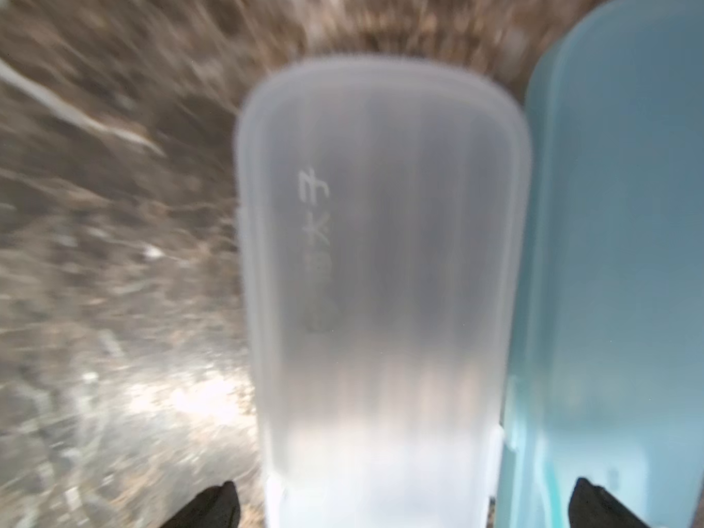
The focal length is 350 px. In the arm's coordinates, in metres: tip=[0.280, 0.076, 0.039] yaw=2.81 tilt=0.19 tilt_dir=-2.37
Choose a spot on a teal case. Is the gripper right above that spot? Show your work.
Teal case: pixel (668, 106)
Going straight down, the gripper lands at: (393, 424)
Gap right in the picture ≈ 0.080 m
Gap up in the picture ≈ 0.099 m
Picture right, in the arm's axes = (cos(yaw), sin(yaw)) = (cos(2.81), sin(2.81)) = (-0.946, 0.326)
Picture up, in the arm's axes = (-sin(yaw), cos(yaw)) = (-0.326, -0.946)
Move = gap right × picture right + gap up × picture up = 0.080 × (-0.946, 0.326) + 0.099 × (-0.326, -0.946) = (-0.108, -0.068) m
Goal = tip + move = (0.280, 0.076) + (-0.108, -0.068) = (0.172, 0.008) m
Length of the move = √((-0.108)² + (-0.068)²) = 0.128 m
Lined up (within 0.02 m)? 0.128 ≥ 0.02, so no
